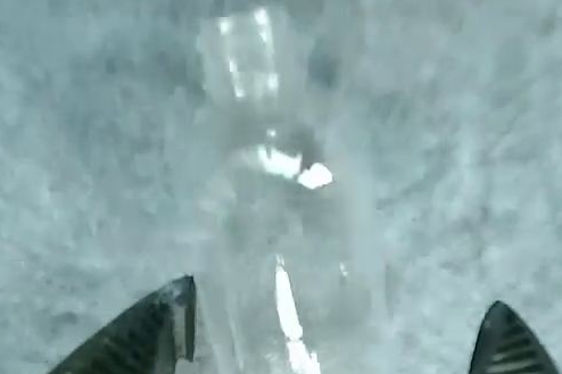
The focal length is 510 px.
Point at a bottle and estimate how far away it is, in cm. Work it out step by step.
Position in the image: (291, 273)
Edge pixels: (201, 251), (370, 234)
Span in the image = sqrt((370 - 201)**2 + (251 - 234)**2) = 170 px
Physical span ~ 4.4 cm
Depth = focal length * physical span / span in the image = 510 * 4.4 / 170 = 13.2 cm
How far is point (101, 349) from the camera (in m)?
0.095
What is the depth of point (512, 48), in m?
0.116
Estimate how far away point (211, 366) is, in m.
0.148
